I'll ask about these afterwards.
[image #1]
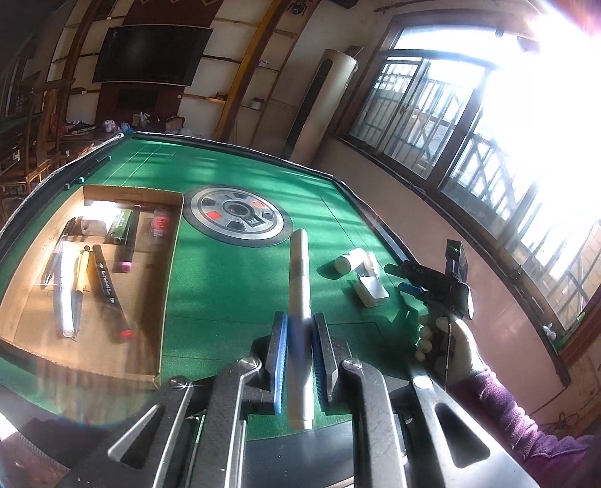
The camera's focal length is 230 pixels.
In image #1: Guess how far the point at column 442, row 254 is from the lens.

1070 millimeters

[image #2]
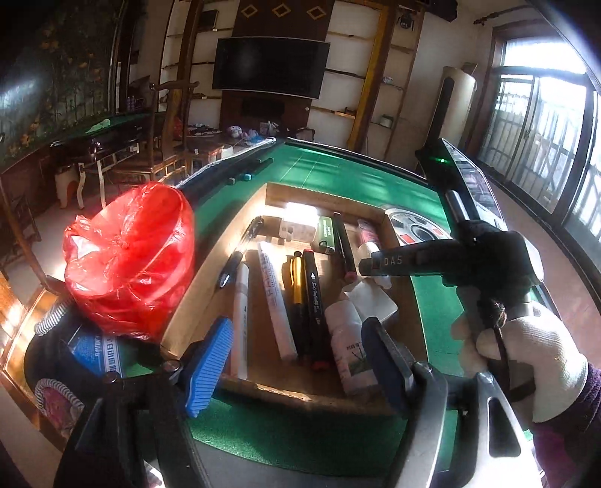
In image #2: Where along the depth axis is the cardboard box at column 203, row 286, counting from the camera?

196 millimeters

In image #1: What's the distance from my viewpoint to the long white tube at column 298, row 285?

140 millimeters

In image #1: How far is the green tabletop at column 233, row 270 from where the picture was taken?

315 millimeters

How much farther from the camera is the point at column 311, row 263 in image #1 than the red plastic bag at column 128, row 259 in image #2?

255 millimeters

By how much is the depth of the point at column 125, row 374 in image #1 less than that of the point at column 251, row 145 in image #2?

1952 millimeters

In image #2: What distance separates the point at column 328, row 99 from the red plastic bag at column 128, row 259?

2574 millimeters

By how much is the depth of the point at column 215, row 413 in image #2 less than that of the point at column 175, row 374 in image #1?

42 millimeters

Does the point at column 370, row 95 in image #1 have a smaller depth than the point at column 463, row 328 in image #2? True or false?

false

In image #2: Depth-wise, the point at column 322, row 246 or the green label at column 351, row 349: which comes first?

the green label at column 351, row 349

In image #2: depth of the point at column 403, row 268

140 millimeters

